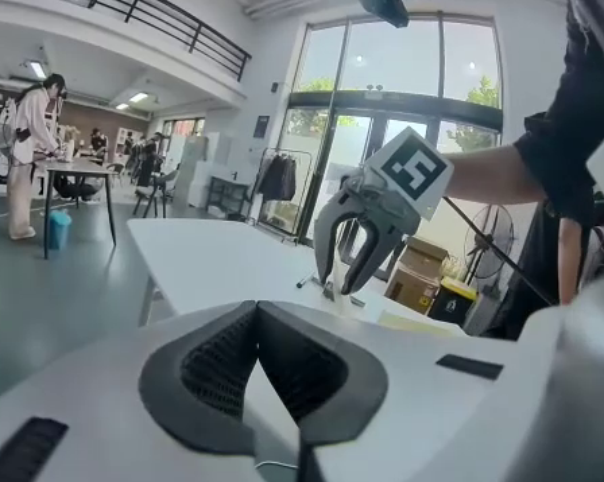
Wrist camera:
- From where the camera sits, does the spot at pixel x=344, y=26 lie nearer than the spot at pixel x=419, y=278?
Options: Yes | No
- No
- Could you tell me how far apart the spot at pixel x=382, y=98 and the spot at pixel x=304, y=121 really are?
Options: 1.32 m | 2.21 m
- 1.32 m
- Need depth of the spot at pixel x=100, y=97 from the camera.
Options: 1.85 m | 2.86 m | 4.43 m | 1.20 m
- 2.86 m
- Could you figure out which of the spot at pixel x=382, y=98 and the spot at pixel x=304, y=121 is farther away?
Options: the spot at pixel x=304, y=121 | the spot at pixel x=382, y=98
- the spot at pixel x=304, y=121
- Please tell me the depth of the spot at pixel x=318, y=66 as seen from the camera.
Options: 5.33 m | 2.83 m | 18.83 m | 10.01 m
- 2.83 m
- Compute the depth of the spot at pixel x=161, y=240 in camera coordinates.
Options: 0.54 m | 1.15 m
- 0.54 m
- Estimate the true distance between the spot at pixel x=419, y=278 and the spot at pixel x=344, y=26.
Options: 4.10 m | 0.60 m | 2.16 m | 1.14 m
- 4.10 m
